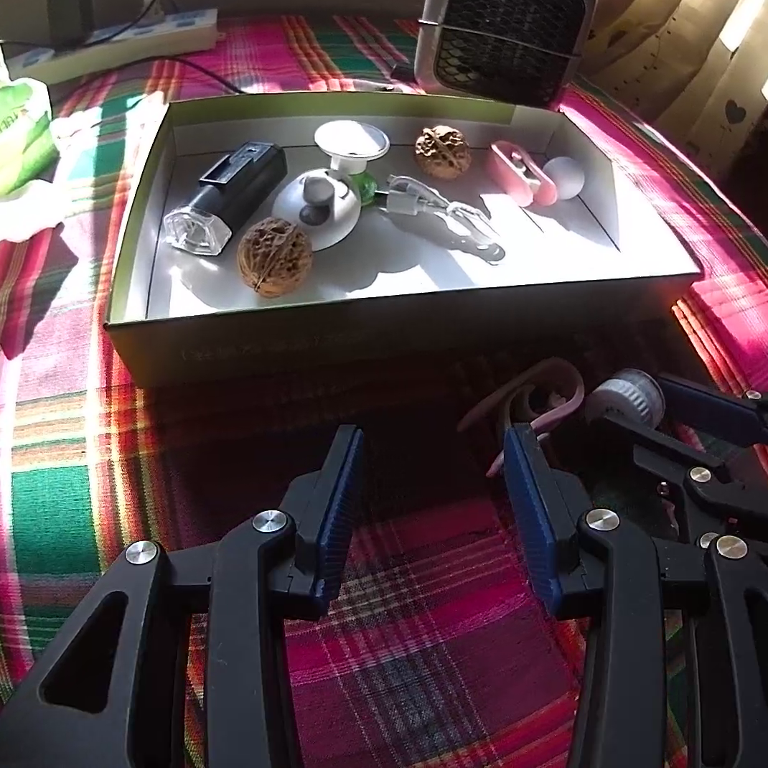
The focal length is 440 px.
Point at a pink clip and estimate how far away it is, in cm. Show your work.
Location: (511, 166)
Endpoints: (491, 144), (545, 205)
Size in pixels = √((545 − 491)² + (205 − 144)²) = 81 px
Physical size ≈ 4.6 cm
Distance from the camera = focal length × physical size ÷ size in pixels = 440 × 4.6 ÷ 81 = 25.0 cm
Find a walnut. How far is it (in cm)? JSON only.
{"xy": [275, 258], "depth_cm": 14.5}
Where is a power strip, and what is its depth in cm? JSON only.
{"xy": [180, 34], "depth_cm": 28.1}
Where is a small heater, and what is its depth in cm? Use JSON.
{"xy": [507, 14], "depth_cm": 24.2}
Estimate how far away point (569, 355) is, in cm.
18.1
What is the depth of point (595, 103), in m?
0.410
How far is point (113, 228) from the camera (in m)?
0.164
